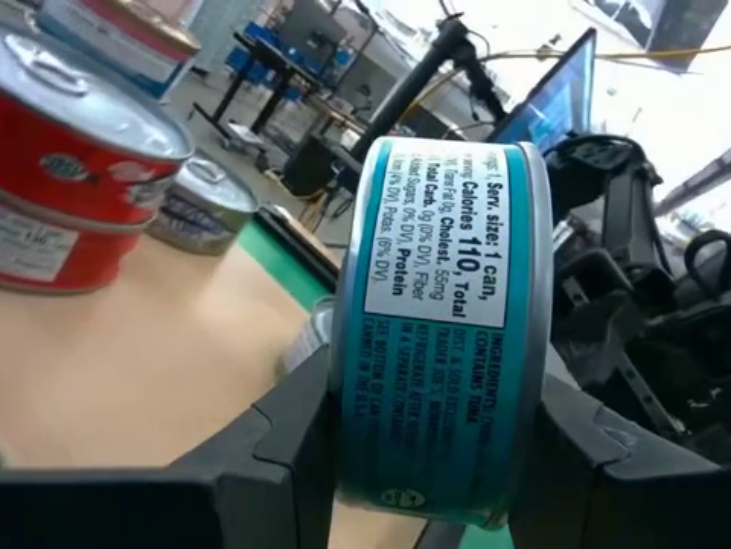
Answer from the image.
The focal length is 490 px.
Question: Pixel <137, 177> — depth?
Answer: The camera's distance to pixel <137, 177> comes out to 16.9 centimeters.

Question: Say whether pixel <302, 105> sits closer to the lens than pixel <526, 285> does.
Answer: Nope.

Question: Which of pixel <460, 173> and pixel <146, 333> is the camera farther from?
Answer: Between pixel <460, 173> and pixel <146, 333>, the object deeper in the scene is pixel <146, 333>.

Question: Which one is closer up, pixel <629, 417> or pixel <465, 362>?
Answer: Between pixel <629, 417> and pixel <465, 362>, the one that comes first in depth is pixel <465, 362>.

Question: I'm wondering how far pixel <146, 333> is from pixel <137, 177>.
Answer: Measured in 3D, the distance from pixel <137, 177> to pixel <146, 333> is 6.3 centimeters.

